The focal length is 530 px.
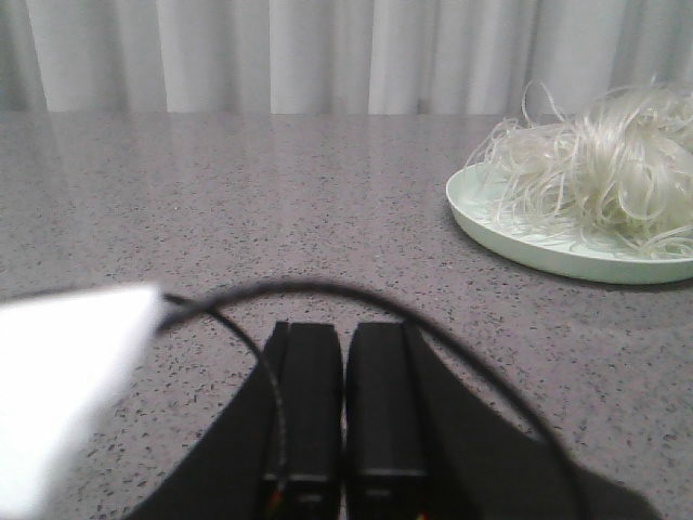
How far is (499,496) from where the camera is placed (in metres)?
0.061

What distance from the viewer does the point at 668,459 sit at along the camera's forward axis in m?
0.188

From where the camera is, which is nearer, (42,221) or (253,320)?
(253,320)

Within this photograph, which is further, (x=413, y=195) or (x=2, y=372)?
(x=413, y=195)

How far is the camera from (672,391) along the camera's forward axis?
220mm

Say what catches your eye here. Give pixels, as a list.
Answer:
- black cable [324, 291]
- plate [507, 234]

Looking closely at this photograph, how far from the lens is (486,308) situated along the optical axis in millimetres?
276

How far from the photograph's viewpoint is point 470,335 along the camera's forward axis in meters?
0.255

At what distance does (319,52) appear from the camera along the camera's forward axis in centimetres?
66.9

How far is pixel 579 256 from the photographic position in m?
0.284

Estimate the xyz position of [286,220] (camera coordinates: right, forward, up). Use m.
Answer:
(-0.044, 0.380, 0.011)

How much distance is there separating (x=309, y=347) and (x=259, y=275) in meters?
0.211

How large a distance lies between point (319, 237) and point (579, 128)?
0.181 m

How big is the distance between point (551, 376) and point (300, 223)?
201 millimetres

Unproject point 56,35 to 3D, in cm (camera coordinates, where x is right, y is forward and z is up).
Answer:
(-35.5, 65.5, 24.5)

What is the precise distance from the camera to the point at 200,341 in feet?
0.821

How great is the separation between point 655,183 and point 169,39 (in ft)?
1.847

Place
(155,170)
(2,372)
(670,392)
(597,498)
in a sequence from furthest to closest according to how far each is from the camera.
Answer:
(155,170), (670,392), (2,372), (597,498)
